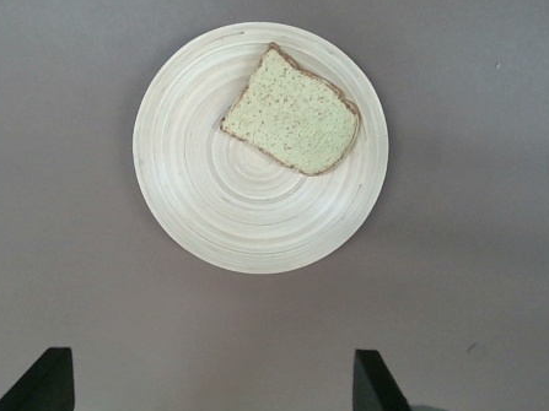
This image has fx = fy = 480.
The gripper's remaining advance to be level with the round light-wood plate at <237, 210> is 44.8 centimeters.
